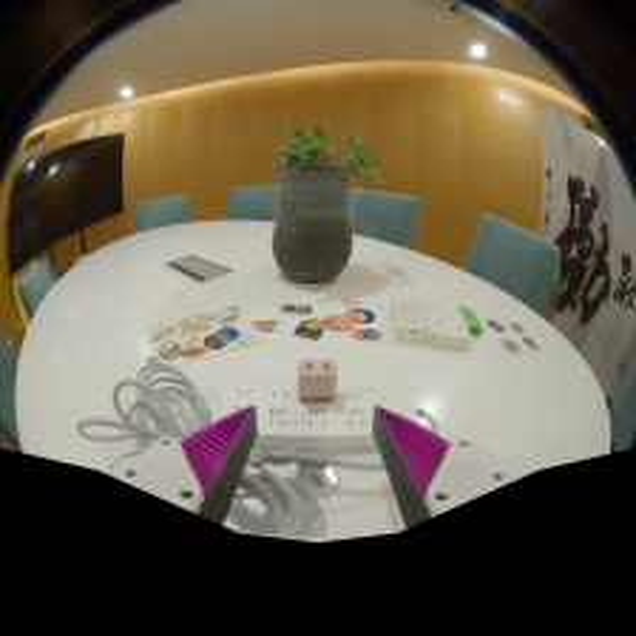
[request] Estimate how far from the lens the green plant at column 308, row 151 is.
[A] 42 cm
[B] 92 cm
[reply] [A]
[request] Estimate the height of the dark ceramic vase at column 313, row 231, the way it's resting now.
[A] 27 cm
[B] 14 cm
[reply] [A]
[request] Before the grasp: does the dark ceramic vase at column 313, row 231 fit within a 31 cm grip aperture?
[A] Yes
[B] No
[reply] [A]
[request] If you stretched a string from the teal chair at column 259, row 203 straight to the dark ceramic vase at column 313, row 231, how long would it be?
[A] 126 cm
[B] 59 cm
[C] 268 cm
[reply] [A]
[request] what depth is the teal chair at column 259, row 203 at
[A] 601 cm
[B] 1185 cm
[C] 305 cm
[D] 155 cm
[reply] [D]
